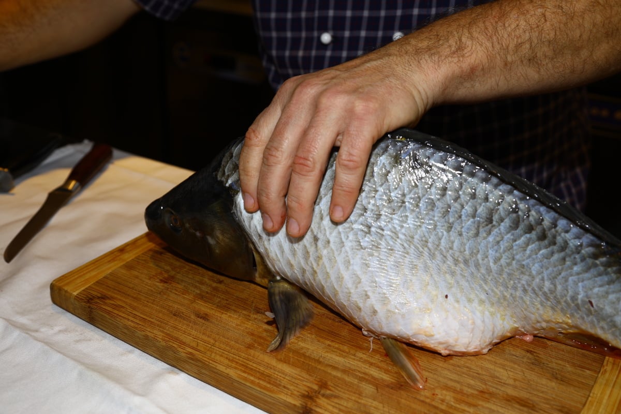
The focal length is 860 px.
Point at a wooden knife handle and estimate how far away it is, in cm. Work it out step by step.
Pixel: (91, 164)
Edge pixels: (75, 180), (108, 145)
Size in pixels = sqrt((108 - 75)**2 + (180 - 145)**2) = 48 px
Physical size ~ 5.6 cm
Depth = focal length * physical size / size in pixels = 860 * 5.6 / 48 = 100.3 cm
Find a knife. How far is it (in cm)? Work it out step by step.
Pixel: (61, 196)
Edge pixels: (4, 260), (108, 146)
Size in pixels = sqrt((108 - 4)**2 + (260 - 146)**2) = 154 px
Physical size ~ 16.8 cm
Depth = focal length * physical size / size in pixels = 860 * 16.8 / 154 = 93.8 cm
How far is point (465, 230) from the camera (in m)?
0.696
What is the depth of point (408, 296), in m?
0.713
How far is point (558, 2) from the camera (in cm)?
74.8
